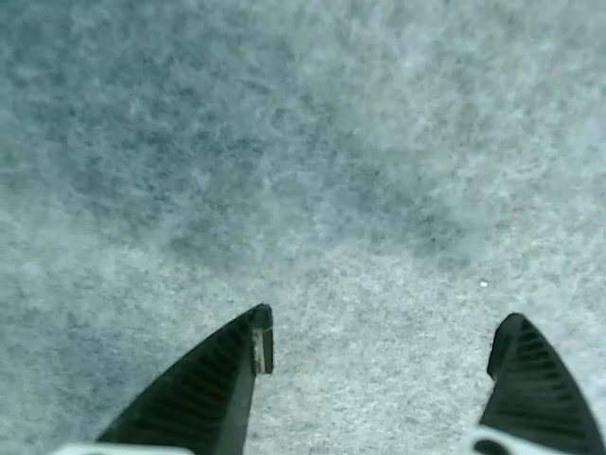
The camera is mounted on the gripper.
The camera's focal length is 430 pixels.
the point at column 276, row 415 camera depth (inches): 6.1
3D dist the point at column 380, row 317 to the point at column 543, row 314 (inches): 2.1
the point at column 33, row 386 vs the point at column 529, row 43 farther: point at column 33, row 386
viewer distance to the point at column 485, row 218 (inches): 4.9
